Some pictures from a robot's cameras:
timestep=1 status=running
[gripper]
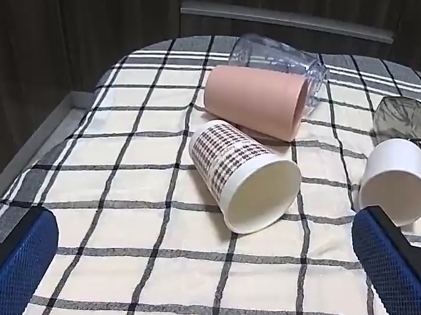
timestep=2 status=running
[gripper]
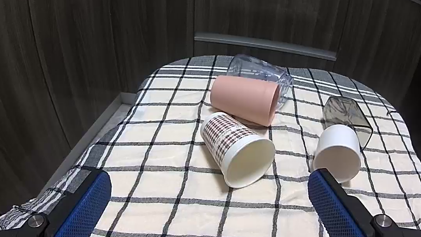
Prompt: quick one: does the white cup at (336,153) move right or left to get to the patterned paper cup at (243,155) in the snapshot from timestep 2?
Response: left

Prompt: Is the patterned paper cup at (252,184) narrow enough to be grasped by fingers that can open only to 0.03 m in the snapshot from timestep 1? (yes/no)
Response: no

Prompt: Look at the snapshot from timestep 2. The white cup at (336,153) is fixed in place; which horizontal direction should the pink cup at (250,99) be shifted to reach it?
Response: right

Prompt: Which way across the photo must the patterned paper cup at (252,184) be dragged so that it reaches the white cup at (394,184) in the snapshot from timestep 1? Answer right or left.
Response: right

